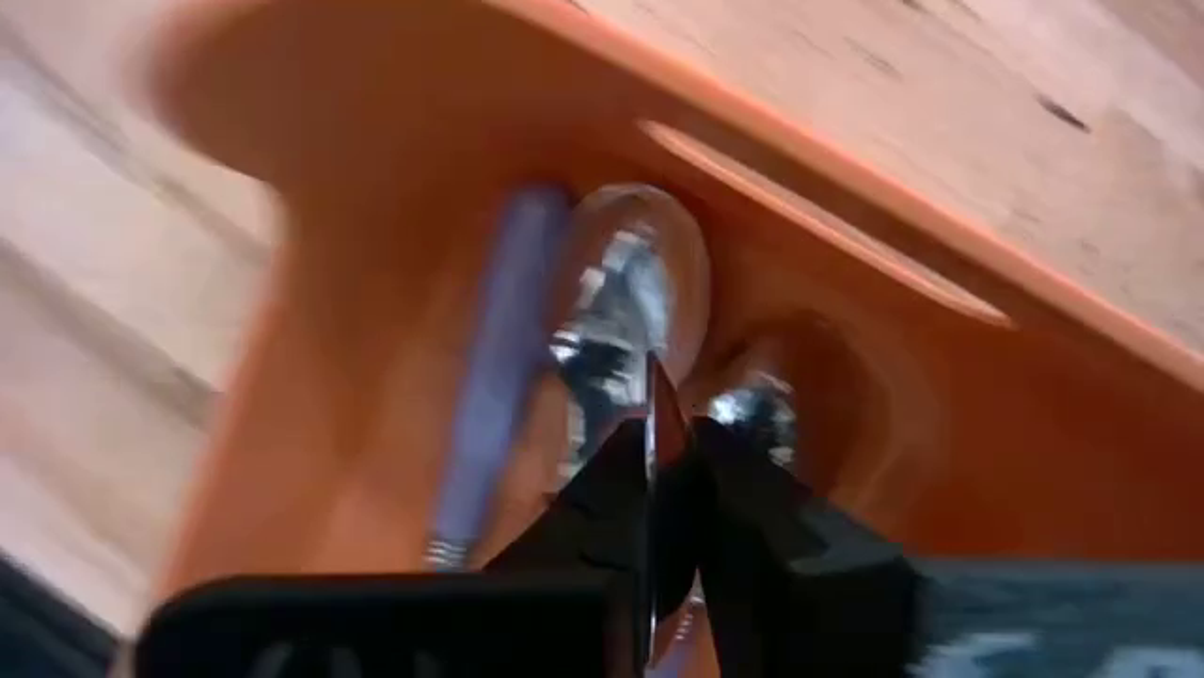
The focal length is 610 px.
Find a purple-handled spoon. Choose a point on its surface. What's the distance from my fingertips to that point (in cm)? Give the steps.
Where the fingertips would meet: pixel (672, 446), depth: about 10.9 cm
Purple-handled spoon: pixel (493, 368), depth: about 13.9 cm
Forward = object depth - fingertip depth = 13.9 - 10.9 = 3.0 cm
Right of the fingertips: about -3.8 cm
Down from the fingertips: about -1.2 cm
Distance = sqrt(forward^2 + right^2 + down^2) = sqrt(3.0^2 + (-3.8)^2 + (-1.2)^2) = 5.0 cm
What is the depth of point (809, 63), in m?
0.130
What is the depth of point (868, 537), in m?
0.064
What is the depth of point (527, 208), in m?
0.134
